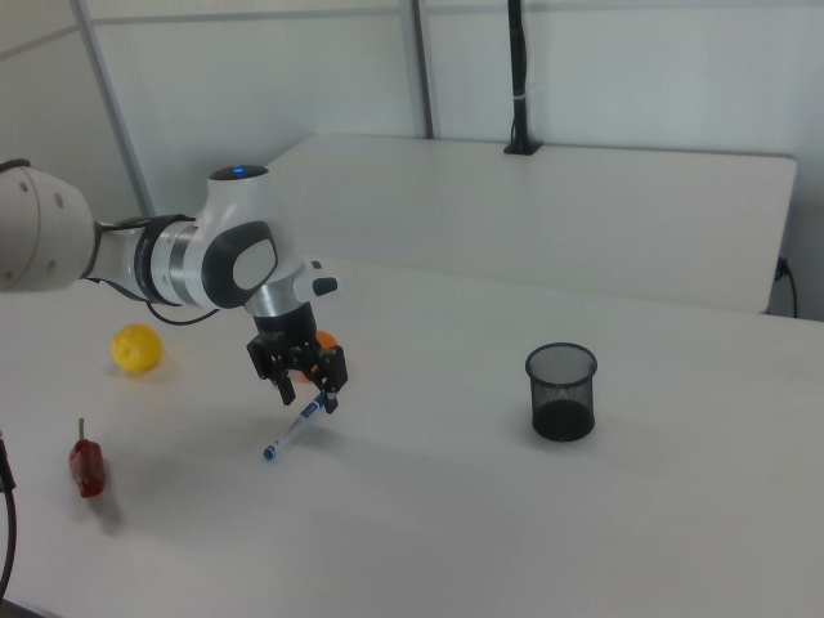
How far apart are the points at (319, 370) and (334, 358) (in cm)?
4.5
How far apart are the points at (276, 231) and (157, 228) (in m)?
0.132
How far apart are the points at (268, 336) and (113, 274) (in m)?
0.208
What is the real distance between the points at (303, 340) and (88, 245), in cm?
36.8
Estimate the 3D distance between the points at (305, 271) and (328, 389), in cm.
17.2
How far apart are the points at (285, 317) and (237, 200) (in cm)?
17.2
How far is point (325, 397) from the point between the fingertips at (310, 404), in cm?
5.1
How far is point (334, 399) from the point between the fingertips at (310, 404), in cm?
5.1
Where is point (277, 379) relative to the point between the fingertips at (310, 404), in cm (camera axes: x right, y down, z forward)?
-4.3, -3.8, -1.9
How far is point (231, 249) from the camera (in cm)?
84.1
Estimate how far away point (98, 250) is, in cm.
82.9
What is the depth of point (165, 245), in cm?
85.7
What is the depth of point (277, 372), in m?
1.056
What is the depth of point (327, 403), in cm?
105.6
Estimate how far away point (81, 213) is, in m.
0.666
